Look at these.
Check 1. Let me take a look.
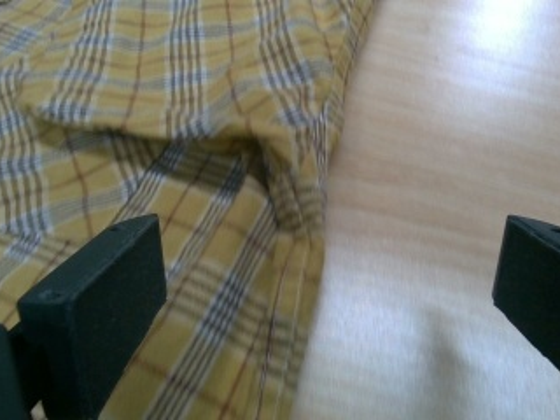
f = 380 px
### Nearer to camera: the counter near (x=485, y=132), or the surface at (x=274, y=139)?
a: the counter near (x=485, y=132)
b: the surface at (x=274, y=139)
b

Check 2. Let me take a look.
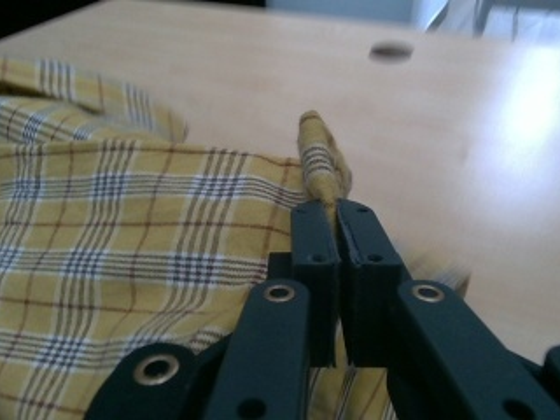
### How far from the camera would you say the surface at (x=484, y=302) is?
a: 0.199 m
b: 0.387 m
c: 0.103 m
a

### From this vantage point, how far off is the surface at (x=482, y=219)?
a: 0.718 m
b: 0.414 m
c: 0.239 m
c

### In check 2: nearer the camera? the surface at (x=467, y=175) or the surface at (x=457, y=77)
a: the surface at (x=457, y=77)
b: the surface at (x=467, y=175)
b

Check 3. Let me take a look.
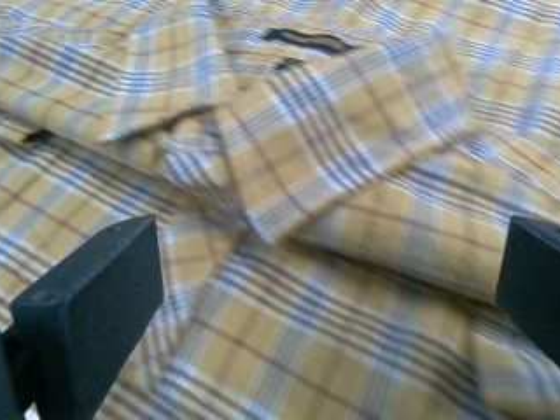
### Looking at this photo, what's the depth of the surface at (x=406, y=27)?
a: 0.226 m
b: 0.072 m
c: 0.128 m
a

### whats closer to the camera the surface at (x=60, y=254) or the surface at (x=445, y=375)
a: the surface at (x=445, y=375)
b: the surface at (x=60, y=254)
a

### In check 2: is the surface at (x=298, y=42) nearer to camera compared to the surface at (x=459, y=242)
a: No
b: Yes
a

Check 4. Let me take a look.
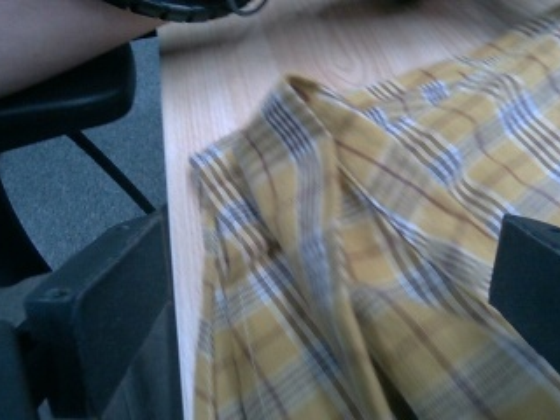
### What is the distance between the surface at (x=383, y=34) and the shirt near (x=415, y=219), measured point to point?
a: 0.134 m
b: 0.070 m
a

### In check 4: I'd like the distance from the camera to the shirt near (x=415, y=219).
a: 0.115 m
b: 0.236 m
a

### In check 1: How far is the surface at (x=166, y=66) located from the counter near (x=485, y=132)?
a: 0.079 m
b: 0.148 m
b

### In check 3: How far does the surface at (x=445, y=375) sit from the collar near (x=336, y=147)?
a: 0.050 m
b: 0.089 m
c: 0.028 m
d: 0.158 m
b

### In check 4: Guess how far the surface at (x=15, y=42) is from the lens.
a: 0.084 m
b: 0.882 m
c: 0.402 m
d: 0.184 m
d

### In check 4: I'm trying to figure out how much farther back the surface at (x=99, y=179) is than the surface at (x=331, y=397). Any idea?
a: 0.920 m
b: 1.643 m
a

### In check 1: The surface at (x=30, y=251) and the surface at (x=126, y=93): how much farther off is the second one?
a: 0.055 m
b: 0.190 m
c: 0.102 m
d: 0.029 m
d

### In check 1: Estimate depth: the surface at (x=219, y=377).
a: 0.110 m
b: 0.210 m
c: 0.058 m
a

